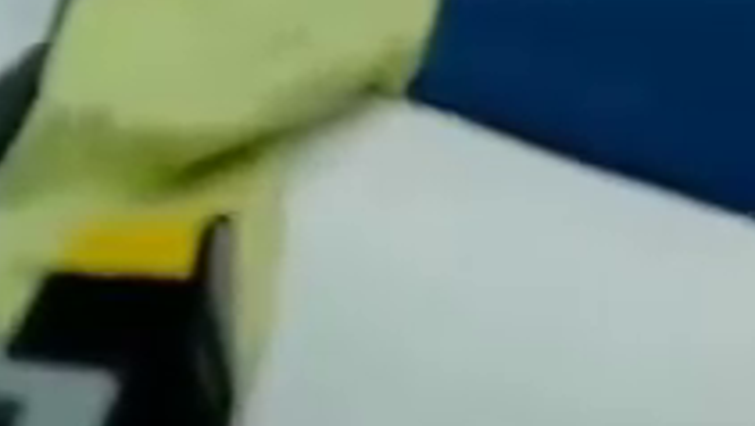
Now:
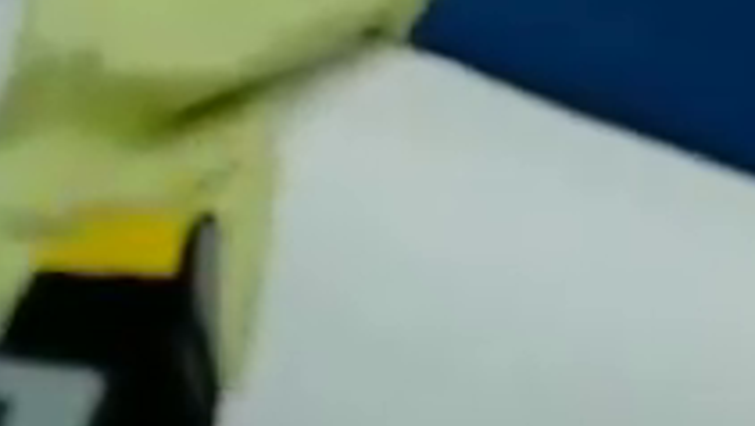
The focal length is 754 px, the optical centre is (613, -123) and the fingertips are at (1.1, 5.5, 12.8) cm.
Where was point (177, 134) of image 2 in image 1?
[187, 187]
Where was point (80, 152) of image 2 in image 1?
[93, 205]
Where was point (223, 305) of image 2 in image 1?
[236, 319]
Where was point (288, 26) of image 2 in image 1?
[289, 84]
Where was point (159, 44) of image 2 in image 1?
[167, 103]
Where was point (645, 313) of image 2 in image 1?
[642, 349]
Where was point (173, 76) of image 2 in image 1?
[182, 134]
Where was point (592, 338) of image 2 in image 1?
[590, 374]
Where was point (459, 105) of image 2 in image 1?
[460, 156]
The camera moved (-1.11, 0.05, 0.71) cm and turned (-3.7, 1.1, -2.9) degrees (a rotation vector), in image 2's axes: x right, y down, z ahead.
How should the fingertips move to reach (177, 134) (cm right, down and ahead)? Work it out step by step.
Match in image 1: (187, 187)
Lens distortion: too large to triangulate
Depth by eye ≈ 24.6 cm
Right of the camera ≈ -17.0 cm
Down from the camera ≈ 10.0 cm
From the fingertips = (right, down, depth) - fingertips = (-17.0, 10.0, 24.6) - (1.1, 5.5, 12.8) = (-18.1, 4.5, 11.8) cm
Is that point where the fingertips would close? no
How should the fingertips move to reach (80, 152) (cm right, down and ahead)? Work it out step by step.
Match in image 1: (93, 205)
Lens distortion: too large to triangulate
Depth by eye ≈ 23.2 cm
Right of the camera ≈ -21.4 cm
Down from the camera ≈ 11.0 cm
From the fingertips = (right, down, depth) - fingertips = (-21.4, 11.0, 23.2) - (1.1, 5.5, 12.8) = (-22.5, 5.5, 10.4) cm
Is that point where the fingertips would close? no
